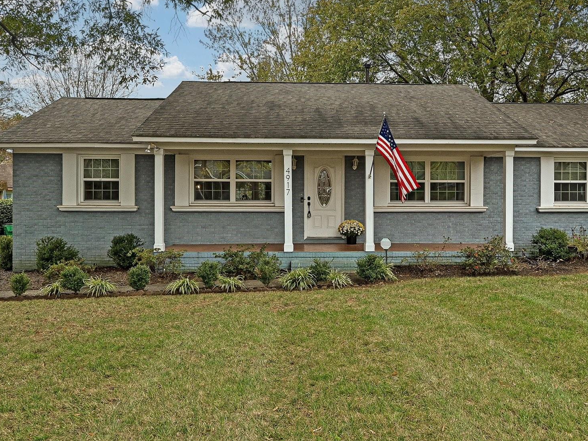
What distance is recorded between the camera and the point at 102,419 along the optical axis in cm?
396

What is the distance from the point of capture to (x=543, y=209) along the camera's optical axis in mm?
11017

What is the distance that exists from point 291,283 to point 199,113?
536 cm

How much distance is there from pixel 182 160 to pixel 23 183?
3971mm

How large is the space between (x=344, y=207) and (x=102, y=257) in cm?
625

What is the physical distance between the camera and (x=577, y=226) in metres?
11.0

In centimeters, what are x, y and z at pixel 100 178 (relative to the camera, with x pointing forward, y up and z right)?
(1174, 110, -489)

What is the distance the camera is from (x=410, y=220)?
441 inches

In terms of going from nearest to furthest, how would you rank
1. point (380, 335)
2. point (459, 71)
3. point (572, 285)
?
point (380, 335) < point (572, 285) < point (459, 71)

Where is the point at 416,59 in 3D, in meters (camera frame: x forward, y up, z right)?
(19.28, 7.37, 5.62)

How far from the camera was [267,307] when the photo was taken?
24.6 ft

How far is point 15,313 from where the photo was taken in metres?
7.50

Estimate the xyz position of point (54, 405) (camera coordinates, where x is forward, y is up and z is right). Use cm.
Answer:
(424, -164, -211)

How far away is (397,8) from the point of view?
18.0m

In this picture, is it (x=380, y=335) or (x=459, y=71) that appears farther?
(x=459, y=71)

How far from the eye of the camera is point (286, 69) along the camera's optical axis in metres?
23.6

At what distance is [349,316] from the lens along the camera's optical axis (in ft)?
22.0

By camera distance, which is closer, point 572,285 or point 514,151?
point 572,285

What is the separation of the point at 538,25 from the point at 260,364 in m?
18.0

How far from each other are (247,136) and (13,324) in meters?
5.74

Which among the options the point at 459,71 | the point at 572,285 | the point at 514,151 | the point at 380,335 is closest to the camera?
the point at 380,335

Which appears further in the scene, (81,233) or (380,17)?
(380,17)

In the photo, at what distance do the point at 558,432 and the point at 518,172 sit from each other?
9.16 m
